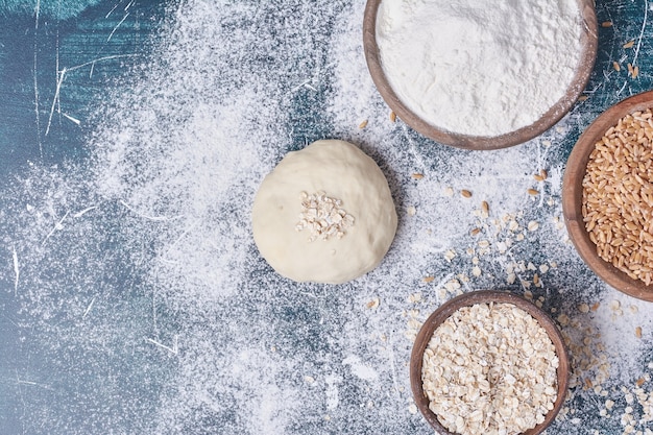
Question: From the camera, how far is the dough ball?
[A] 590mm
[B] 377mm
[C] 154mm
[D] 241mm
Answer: A

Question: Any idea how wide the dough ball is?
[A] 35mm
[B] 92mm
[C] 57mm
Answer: B

